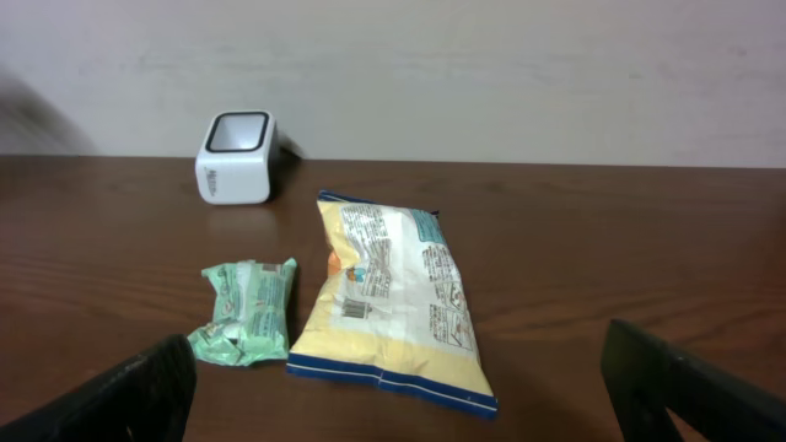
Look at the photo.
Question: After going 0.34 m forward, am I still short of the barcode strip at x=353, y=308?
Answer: No.

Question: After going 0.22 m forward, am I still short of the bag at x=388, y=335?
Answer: No.

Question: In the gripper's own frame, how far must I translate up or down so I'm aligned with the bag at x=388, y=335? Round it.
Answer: Down by 4 in.

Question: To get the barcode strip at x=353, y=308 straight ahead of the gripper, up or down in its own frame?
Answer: Down.

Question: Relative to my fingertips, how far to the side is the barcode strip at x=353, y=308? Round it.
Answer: Left by 1 in.

